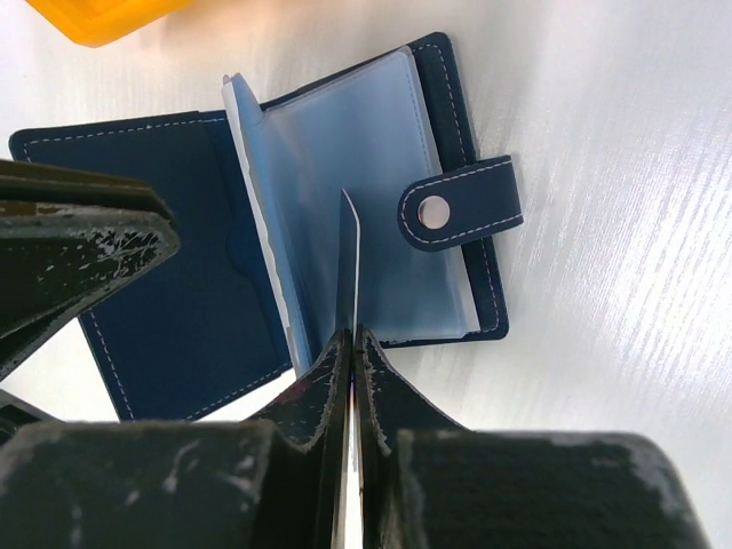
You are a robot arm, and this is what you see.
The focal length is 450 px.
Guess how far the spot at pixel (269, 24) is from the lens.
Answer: Looks like 0.166 meters.
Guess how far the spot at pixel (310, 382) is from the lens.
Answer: Looks like 0.097 meters.
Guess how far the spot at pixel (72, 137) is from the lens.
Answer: Looks like 0.134 meters.
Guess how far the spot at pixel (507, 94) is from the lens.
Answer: Looks like 0.142 meters.
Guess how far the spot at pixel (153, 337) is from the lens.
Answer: Looks like 0.149 meters.
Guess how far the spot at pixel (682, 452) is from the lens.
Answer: Looks like 0.148 meters.
